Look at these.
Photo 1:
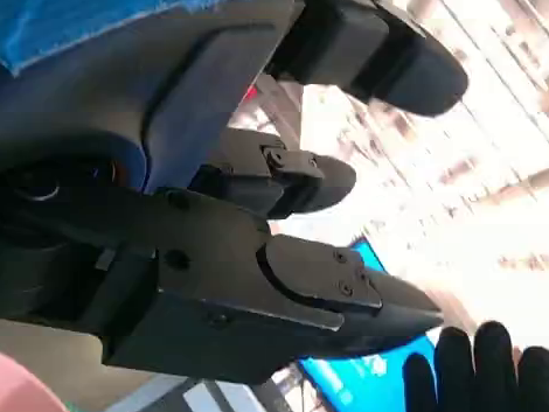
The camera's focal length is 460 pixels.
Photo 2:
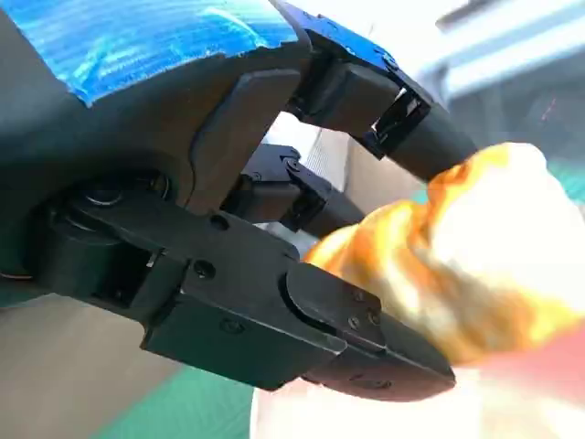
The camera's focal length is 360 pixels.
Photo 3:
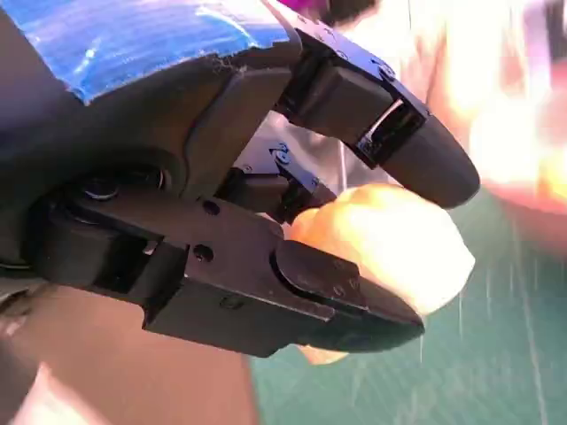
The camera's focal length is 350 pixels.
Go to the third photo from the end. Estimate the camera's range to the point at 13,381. Approx. 30.2 cm
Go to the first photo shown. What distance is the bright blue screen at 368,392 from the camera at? Approx. 116.6 cm
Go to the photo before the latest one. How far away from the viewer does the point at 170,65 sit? Approx. 5.4 cm
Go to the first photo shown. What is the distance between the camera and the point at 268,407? Approx. 108.4 cm
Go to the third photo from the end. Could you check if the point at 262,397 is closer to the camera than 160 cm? Yes
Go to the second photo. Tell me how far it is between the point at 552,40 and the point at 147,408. Approx. 98.1 cm
